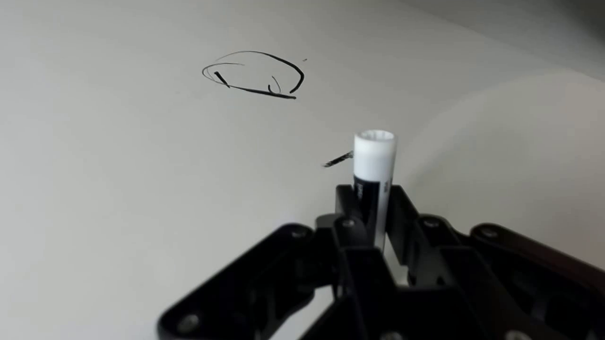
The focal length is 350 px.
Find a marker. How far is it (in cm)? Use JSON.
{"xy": [375, 150], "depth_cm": 14.4}
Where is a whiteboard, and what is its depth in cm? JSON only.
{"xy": [160, 162], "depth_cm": 25.8}
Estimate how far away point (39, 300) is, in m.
0.18
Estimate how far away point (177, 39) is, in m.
0.37
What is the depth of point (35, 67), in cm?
31.5
